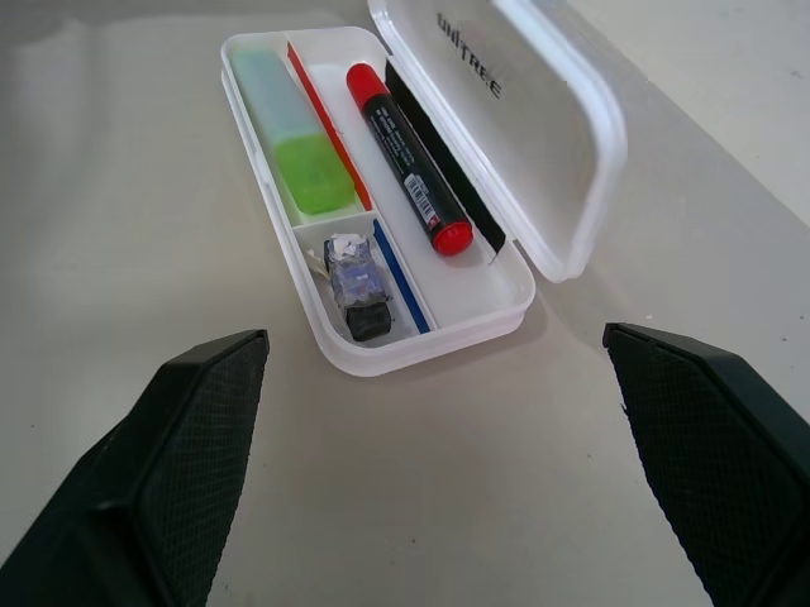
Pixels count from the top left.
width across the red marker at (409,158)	18mm
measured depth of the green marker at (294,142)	221mm
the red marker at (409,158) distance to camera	225mm
